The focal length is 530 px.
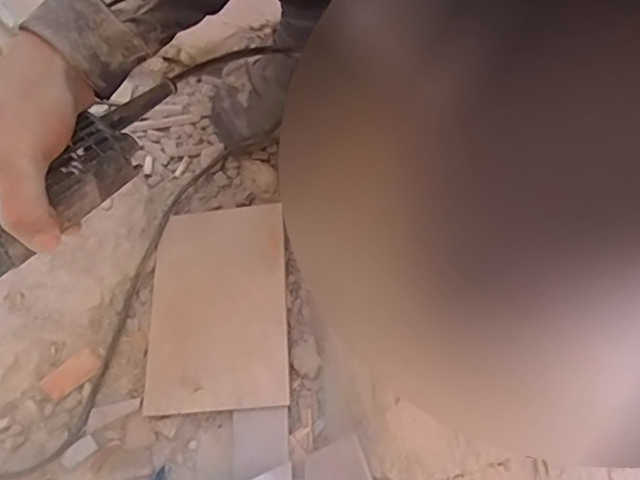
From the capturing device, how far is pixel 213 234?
607mm

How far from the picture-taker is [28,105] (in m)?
0.282

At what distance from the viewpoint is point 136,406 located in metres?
0.528

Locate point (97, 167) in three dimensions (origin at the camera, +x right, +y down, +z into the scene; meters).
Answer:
(-0.137, -0.045, 0.328)

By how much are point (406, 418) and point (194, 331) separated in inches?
9.12

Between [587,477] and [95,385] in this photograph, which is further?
[95,385]

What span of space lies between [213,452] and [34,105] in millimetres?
366

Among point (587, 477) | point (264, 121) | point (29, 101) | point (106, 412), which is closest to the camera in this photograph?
point (29, 101)

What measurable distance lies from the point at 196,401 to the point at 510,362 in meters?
0.302

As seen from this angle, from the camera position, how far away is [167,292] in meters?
0.577

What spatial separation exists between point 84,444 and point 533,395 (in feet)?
1.393

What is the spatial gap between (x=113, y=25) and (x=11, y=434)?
1.333 ft

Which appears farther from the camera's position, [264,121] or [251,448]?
[264,121]

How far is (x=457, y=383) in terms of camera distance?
0.492 meters

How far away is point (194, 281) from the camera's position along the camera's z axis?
581 mm

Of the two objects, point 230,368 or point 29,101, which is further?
point 230,368

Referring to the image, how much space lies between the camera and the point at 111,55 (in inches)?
12.81

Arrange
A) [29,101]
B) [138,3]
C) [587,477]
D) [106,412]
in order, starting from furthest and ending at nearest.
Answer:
[106,412]
[587,477]
[138,3]
[29,101]

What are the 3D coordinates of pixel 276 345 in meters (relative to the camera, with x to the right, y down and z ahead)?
(-0.044, 0.106, 0.535)

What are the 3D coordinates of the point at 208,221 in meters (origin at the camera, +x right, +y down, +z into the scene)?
(-0.129, -0.022, 0.620)

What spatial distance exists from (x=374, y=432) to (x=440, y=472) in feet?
0.213

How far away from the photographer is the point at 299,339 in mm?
563

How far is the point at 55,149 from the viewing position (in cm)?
29.9
